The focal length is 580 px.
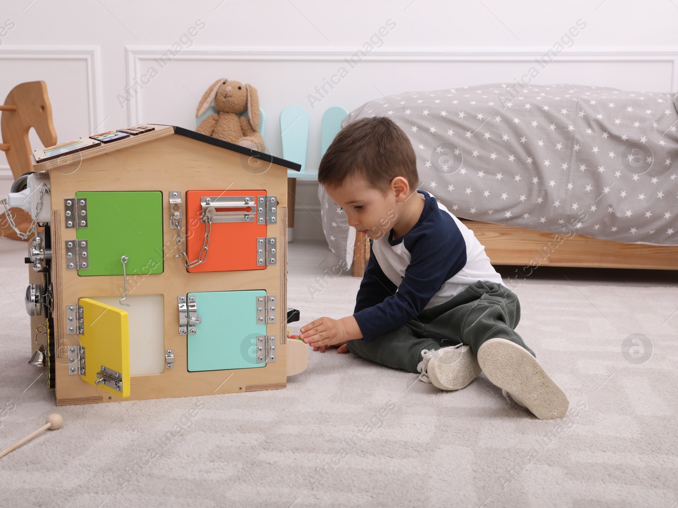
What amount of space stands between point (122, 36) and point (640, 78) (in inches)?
91.0

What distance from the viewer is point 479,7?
2518mm

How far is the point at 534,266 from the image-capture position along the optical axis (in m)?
1.81

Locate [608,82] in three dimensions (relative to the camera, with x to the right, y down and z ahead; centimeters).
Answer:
(118, -75, 251)

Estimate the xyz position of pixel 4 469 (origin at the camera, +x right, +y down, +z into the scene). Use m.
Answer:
(-0.36, 0.24, 0.64)

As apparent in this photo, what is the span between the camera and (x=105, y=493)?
1.93 feet

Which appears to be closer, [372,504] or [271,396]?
[372,504]

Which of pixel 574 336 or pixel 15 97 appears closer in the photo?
pixel 574 336

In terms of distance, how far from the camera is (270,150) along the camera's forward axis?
268cm

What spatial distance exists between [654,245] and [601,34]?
130cm

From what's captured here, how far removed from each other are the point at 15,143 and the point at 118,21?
769 mm

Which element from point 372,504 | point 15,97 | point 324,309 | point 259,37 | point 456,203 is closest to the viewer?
point 372,504

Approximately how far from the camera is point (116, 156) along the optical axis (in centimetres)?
78

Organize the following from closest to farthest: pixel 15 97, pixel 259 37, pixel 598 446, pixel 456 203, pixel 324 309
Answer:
1. pixel 598 446
2. pixel 324 309
3. pixel 456 203
4. pixel 15 97
5. pixel 259 37

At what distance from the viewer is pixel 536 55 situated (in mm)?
2522

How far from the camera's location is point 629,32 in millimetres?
2471

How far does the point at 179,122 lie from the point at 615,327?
83.8 inches

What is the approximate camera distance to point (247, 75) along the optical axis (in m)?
2.63

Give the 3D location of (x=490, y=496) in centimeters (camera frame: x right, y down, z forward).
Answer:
(15, 25, 58)

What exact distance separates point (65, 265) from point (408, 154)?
0.54m

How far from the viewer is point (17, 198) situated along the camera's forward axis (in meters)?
0.82

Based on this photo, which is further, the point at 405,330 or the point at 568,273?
the point at 568,273

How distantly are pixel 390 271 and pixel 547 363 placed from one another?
12.5 inches
